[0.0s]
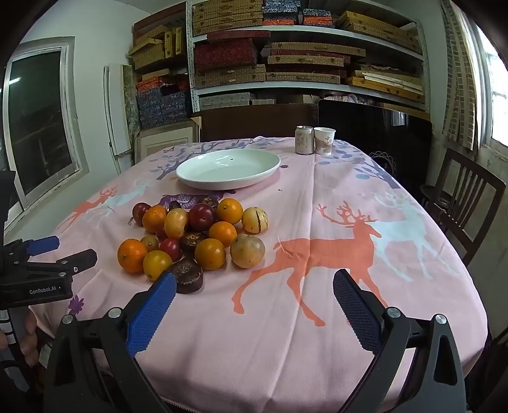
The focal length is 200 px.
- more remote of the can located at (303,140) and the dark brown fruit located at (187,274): The can.
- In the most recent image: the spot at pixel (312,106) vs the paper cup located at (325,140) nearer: The paper cup located at (325,140).
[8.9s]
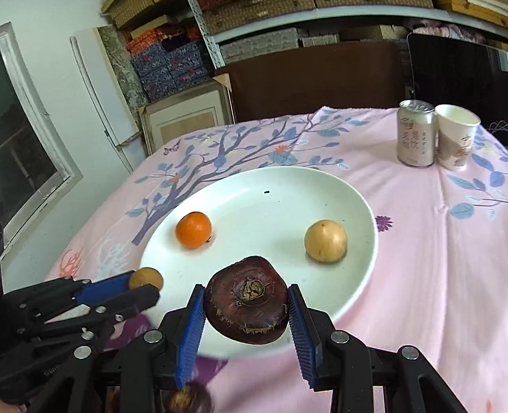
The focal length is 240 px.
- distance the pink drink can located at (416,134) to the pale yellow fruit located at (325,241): 22.2 centimetres.
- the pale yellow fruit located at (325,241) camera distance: 20.8 centimetres.
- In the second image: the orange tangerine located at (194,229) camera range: 26.9 centimetres.
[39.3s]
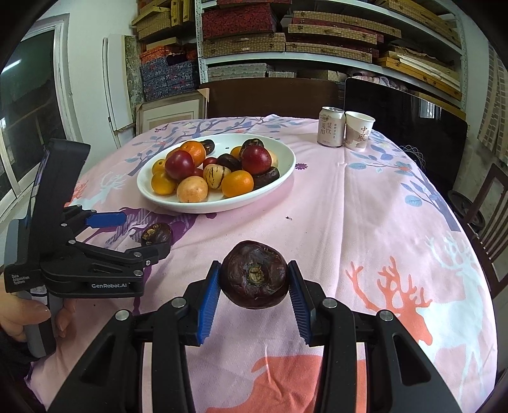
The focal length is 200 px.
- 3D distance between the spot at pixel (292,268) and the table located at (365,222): 15.6 centimetres.
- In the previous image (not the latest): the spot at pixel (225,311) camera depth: 9.9 centimetres.
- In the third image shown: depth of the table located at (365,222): 21.2 centimetres.
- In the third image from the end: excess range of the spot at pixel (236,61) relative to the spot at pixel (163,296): 91.0 centimetres.
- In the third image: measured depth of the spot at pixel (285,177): 23.9 centimetres.
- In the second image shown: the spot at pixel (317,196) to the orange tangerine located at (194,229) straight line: 15.2 centimetres.
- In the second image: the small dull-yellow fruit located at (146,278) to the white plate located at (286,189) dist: 21.5 centimetres.
